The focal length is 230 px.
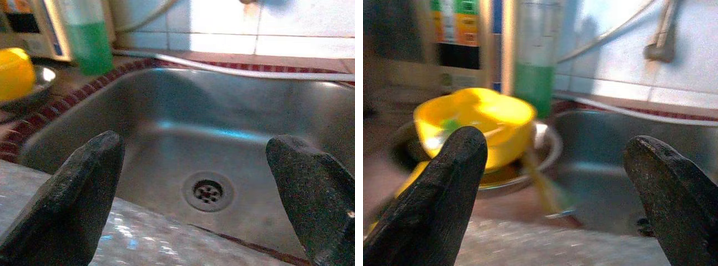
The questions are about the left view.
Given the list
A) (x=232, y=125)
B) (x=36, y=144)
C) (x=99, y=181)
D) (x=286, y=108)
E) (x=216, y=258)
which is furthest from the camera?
(x=232, y=125)

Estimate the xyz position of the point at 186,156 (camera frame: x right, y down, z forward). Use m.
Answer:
(0.021, 0.051, 0.434)

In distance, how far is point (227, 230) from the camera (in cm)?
30.9

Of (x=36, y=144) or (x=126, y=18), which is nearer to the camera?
(x=36, y=144)

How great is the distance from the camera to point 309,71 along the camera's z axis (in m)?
0.360

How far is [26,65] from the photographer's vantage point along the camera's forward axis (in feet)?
0.930

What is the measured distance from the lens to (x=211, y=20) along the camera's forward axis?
0.441 meters

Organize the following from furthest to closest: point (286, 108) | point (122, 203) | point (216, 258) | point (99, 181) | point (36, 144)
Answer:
point (286, 108), point (36, 144), point (122, 203), point (216, 258), point (99, 181)

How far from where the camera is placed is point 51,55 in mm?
405

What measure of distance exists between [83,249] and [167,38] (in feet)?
1.597

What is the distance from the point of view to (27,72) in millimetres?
284

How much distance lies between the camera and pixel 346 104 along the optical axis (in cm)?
32.5

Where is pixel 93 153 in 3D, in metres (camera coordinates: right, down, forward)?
(-0.027, 0.008, 0.075)

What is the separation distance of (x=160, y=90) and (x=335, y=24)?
12.92 inches

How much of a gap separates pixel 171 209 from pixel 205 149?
5.68 inches

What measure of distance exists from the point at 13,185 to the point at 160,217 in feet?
0.365

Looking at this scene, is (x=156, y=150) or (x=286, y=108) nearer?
(x=286, y=108)

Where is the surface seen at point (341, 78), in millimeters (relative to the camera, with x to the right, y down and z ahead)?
(244, -75, 325)

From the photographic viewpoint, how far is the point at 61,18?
35.9cm

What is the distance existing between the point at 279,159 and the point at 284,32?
40.2 centimetres

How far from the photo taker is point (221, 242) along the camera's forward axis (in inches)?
4.49

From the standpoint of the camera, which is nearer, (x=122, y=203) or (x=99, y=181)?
(x=99, y=181)

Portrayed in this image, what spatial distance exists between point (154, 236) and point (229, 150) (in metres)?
0.339
